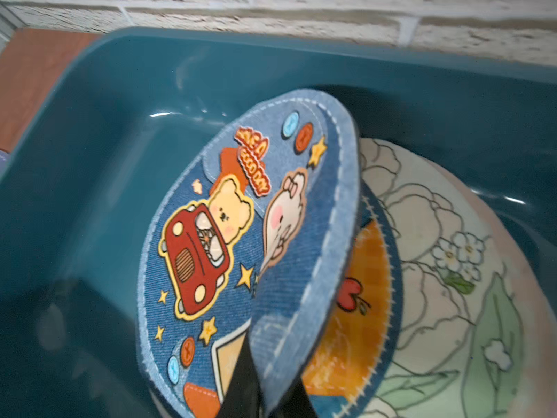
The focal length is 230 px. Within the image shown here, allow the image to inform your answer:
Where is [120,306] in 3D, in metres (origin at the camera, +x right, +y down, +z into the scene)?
(-0.126, 0.072, 0.181)

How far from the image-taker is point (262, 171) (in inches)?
5.82

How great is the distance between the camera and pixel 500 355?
12.3cm

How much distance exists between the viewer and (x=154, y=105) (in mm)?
216

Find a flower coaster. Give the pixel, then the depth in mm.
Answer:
(449, 253), 137 mm

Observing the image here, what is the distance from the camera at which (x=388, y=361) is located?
0.415ft

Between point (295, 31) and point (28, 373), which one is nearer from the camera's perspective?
point (28, 373)

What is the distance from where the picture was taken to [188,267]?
0.519ft

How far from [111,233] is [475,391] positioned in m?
0.263

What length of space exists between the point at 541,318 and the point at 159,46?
0.903 ft

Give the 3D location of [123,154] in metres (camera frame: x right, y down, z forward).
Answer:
(-0.147, -0.048, 0.214)

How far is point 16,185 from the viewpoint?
0.154m

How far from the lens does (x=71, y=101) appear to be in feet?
0.561

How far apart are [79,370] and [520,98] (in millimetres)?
305

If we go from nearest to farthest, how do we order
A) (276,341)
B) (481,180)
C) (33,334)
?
(276,341) → (481,180) → (33,334)

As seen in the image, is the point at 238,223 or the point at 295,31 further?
the point at 295,31

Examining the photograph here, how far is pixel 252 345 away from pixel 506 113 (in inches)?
5.79

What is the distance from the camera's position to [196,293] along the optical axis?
150mm

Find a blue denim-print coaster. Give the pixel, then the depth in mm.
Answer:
(233,235), 152 mm
